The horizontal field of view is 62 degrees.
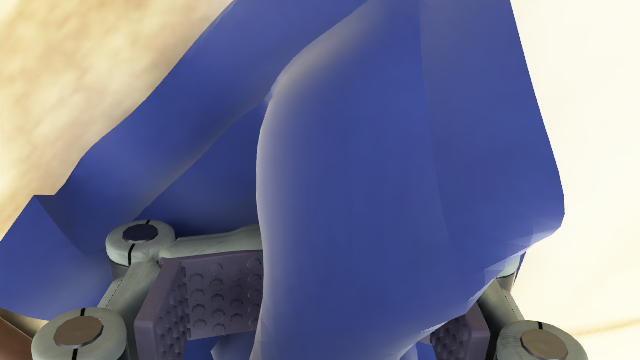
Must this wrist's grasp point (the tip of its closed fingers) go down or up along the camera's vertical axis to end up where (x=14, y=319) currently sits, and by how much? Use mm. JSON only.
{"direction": "down", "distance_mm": 23}

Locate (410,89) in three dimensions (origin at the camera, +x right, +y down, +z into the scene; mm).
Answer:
(14, -14, 83)

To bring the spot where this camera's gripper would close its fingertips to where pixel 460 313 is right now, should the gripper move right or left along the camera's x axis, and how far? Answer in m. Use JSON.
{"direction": "right", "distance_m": 0.024}

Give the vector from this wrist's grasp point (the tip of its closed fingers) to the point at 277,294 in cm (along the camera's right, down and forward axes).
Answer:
(-0.5, 0.1, -5.2)

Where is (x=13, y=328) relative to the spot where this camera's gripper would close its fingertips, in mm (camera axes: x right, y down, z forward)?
(-86, 24, 12)

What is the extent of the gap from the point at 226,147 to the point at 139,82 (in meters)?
0.026

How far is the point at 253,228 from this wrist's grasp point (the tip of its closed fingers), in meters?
0.022

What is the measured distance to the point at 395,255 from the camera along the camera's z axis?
8.2 centimetres

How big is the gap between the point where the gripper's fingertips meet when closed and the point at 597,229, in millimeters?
75

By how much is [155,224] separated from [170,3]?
1.96 inches

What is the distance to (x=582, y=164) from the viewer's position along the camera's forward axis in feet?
0.432

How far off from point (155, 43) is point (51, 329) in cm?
6.4

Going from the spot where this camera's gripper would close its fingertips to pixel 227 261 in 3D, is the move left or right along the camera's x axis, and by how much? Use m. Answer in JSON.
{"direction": "left", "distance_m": 0.019}

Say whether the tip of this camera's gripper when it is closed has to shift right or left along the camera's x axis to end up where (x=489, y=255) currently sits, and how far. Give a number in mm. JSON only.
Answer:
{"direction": "right", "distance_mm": 28}

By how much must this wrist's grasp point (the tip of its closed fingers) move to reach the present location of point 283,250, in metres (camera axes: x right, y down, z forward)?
(-0.004, -0.006, -0.053)

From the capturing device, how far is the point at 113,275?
11.8 centimetres

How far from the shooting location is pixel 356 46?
0.086 metres

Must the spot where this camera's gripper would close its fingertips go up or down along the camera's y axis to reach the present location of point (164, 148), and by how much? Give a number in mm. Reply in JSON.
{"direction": "up", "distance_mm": 25}

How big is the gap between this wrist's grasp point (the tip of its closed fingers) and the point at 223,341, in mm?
34

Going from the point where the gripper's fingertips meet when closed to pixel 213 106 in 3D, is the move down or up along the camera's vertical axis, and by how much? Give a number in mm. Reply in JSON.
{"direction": "up", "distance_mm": 34}
